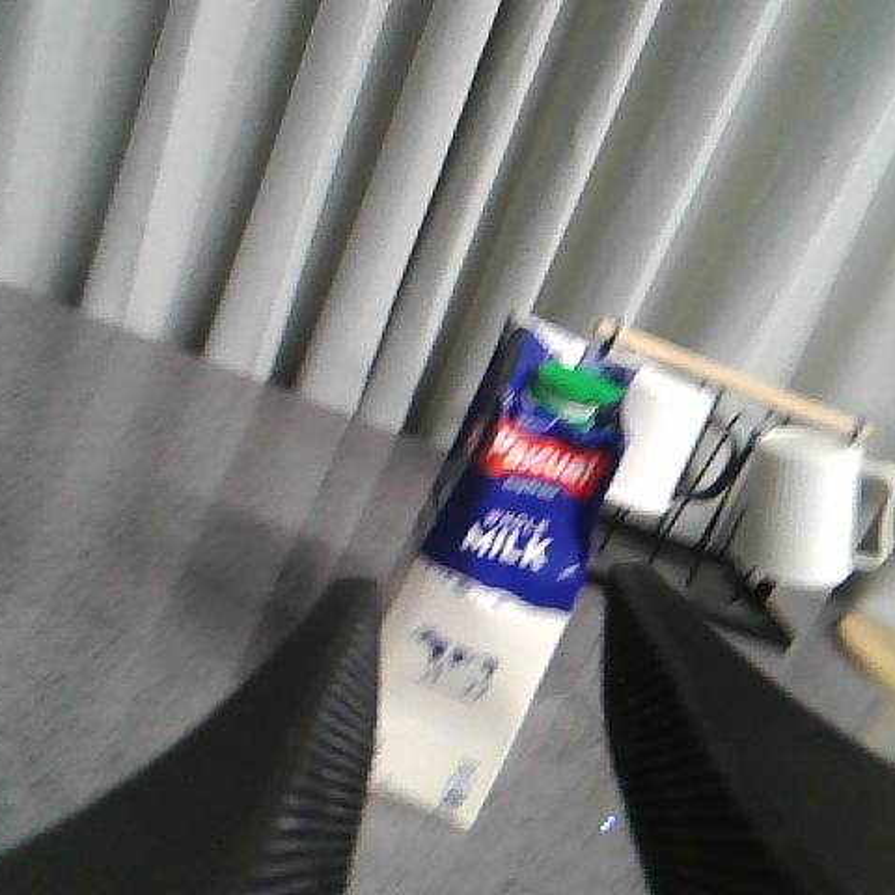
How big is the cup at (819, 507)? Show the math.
Actual size: about 11.4 cm
Opposite edges: (806, 586), (832, 437)
Apparent size = sqrt((832 - 806)^2 + (586 - 437)^2) = 151 px
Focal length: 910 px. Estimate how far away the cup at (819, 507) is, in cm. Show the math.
Distance = focal length * actual size / apparent size = 910 * 11.4 / 151 = 68.7 cm
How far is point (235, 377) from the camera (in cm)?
77.5
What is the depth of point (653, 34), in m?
0.761
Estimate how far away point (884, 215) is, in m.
0.820
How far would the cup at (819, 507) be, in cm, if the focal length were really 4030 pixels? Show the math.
Distance = focal length * actual size / apparent size = 4030 * 11.4 / 151 = 304.3 cm
